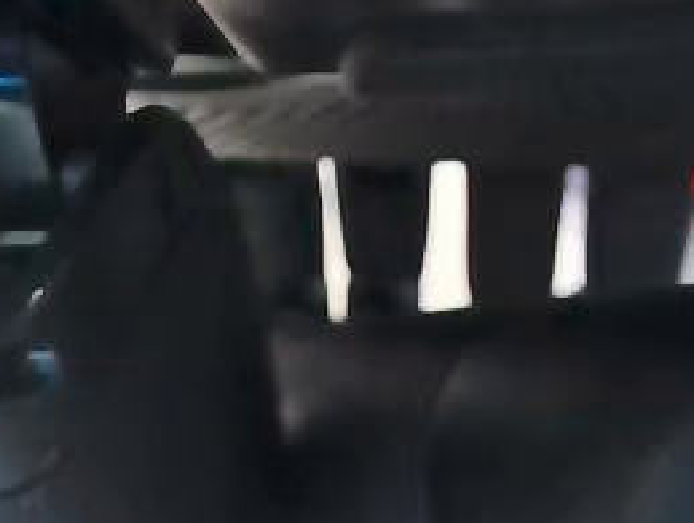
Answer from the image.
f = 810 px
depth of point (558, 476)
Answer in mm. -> 62 mm.
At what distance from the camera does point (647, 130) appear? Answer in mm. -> 68 mm.
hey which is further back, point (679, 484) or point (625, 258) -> Point (625, 258).
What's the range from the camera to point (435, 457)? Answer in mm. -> 72 mm.
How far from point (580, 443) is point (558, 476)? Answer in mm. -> 3 mm.
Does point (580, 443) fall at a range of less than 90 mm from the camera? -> Yes.
